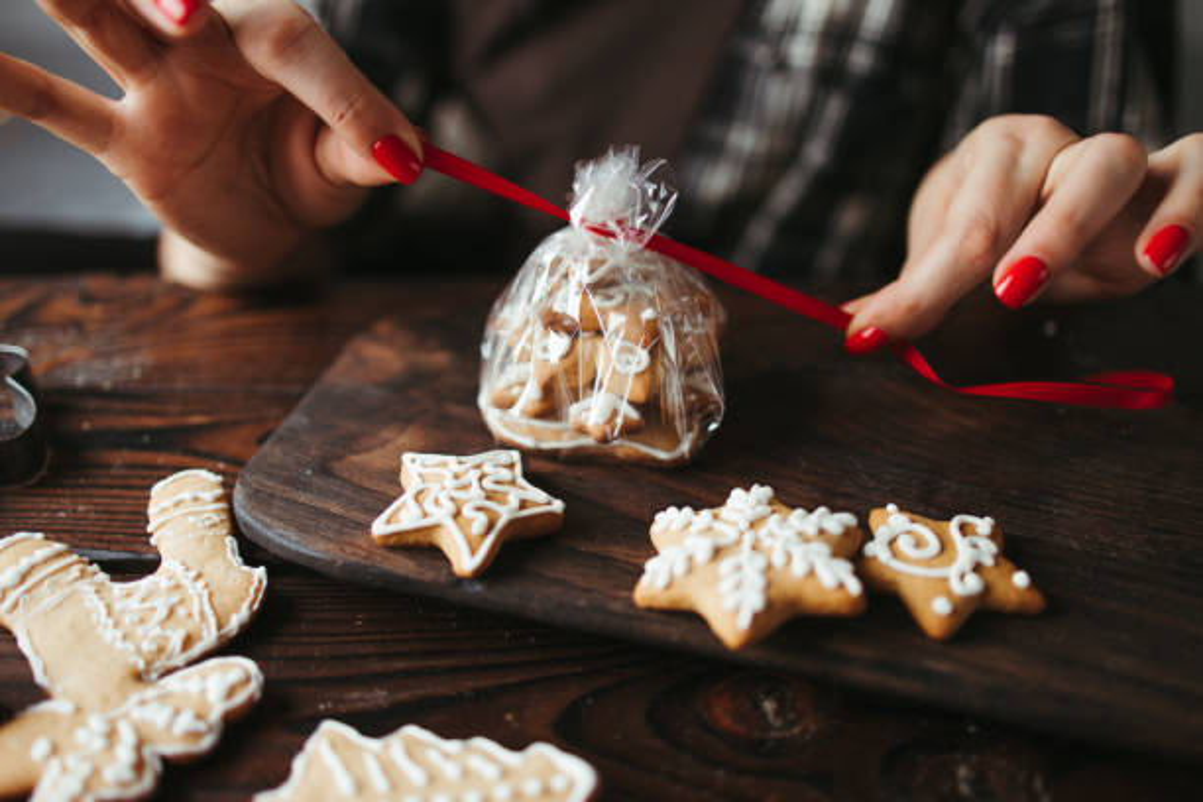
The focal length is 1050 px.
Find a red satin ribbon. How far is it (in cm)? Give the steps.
Pixel: (838, 319)
Edges: (425, 160), (1156, 407)
Size in pixels = sqrt((1156 - 425)**2 + (407 - 160)**2) = 772 px
Physical size ~ 29.2 cm
Depth = focal length * physical size / size in pixels = 1050 * 29.2 / 772 = 39.7 cm
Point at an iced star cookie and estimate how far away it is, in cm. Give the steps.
Pixel: (751, 565)
Edges: (643, 569), (850, 563)
Size in pixels = sqrt((850 - 643)**2 + (569 - 563)**2) = 207 px
Physical size ~ 6.2 cm
Depth = focal length * physical size / size in pixels = 1050 * 6.2 / 207 = 31.4 cm
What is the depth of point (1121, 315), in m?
0.488
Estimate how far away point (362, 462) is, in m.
0.379
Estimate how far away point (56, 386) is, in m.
0.444
